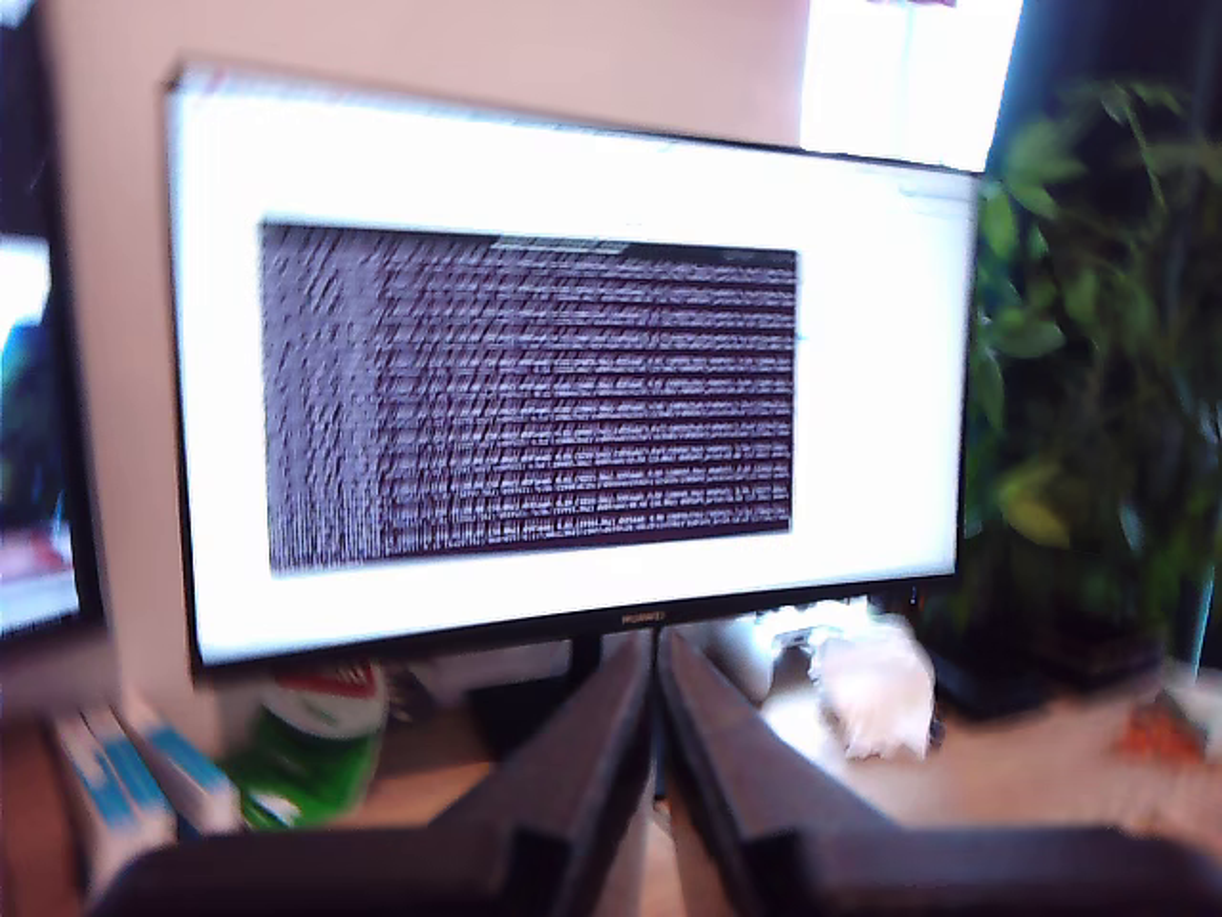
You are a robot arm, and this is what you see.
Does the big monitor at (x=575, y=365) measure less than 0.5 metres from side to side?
Yes.

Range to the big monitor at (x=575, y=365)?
I'd estimate 54.5 centimetres.

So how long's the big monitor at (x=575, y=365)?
I make the big monitor at (x=575, y=365) about 53.9 centimetres.

